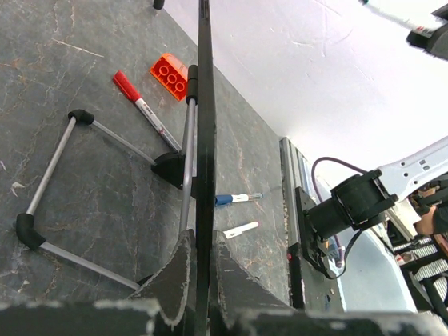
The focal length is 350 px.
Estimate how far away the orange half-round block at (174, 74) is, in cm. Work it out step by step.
Physical size ≈ 4.4 cm
Opposite edges: (163, 86), (184, 65)
Apparent size = √((184 - 163)² + (86 - 65)²) = 30 px
Depth = focal length × physical size / apparent size = 350 × 4.4 / 30 = 51.3 cm
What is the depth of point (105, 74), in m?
0.407
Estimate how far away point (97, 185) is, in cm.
30.5
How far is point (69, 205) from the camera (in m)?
0.271
